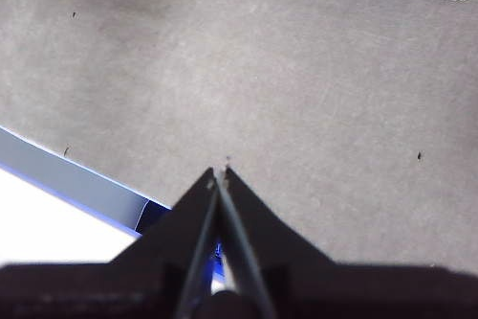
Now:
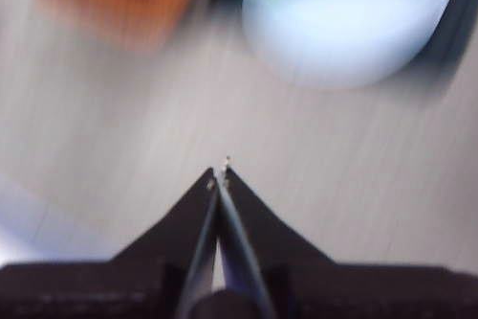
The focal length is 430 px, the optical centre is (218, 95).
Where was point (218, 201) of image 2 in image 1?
on the gripper
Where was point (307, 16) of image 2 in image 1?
out of view
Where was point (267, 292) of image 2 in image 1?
on the gripper
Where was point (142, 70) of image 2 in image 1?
out of view
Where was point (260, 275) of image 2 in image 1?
on the gripper
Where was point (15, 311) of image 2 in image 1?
on the gripper
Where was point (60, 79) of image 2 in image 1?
[67, 8]
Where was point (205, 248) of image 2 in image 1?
on the gripper
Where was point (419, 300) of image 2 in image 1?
on the gripper
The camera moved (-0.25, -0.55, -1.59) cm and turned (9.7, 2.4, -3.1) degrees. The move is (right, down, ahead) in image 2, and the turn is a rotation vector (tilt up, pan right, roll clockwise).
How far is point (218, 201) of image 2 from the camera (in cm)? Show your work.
Match in image 1: it moves with the camera, so can't triangulate
Estimated depth: about 11.1 cm
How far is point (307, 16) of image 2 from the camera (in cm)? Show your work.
Match in image 1: out of view, so can't triangulate
Estimated depth: about 46.1 cm
